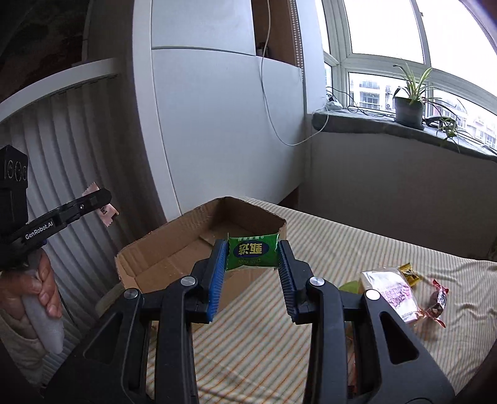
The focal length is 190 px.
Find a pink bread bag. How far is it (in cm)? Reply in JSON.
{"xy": [394, 292], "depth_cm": 17.7}
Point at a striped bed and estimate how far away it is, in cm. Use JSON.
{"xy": [357, 255], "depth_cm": 29.4}
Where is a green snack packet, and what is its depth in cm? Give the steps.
Location: (252, 252)
Edges: (251, 236), (253, 266)
Size in pixels = √((253 - 251)² + (266 - 236)²) = 30 px
Real size ≈ 1.9 cm
Depth = focal length × real size / size in pixels = 190 × 1.9 / 30 = 12.0 cm
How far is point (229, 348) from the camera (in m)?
0.180
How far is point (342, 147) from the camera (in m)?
0.680
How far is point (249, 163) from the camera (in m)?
0.534
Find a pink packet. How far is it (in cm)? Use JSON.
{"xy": [106, 213], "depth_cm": 15.2}
